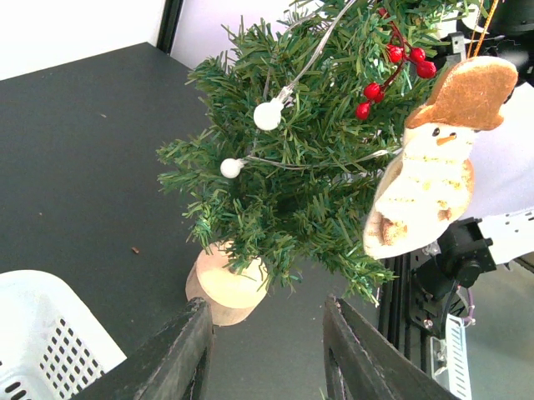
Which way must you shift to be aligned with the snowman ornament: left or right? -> right
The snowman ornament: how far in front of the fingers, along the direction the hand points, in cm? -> 10 centimetres
